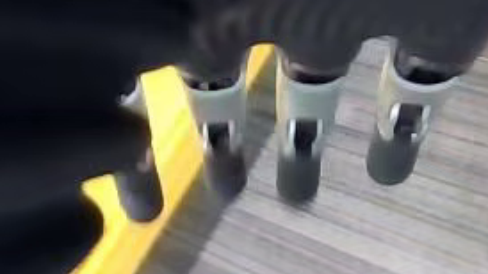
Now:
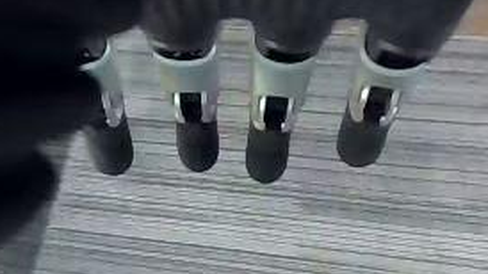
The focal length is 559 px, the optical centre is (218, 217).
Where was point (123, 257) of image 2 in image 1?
[292, 254]
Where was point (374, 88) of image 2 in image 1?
moved
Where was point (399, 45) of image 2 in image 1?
on the gripper
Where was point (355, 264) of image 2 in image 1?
out of view
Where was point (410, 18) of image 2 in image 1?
on the gripper
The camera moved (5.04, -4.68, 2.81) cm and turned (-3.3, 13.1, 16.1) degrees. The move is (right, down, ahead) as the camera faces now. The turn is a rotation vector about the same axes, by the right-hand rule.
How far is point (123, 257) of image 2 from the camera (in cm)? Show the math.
Match in image 1: (292, 254)
Lens distortion: small
With the camera's turn undone = (292, 254) rotated by (3.3, -13.1, -16.1) degrees = (168, 218)
Shift in x = 168 − 123 = 45 px
Pixels from centre = 168 − 218 = -50 px
Depth = (focal length × move right − pixels from centre × move ahead) / shift = (559 × 5.04 − (-50) × 2.81) / 45 = (2817.36 − (-140.5)) / 45 = 2957.86 / 45 = 65.7 cm
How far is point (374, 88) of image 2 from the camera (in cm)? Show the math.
Match in image 1: it moved, so can't triangulate
Depth ≈ 18.5 cm
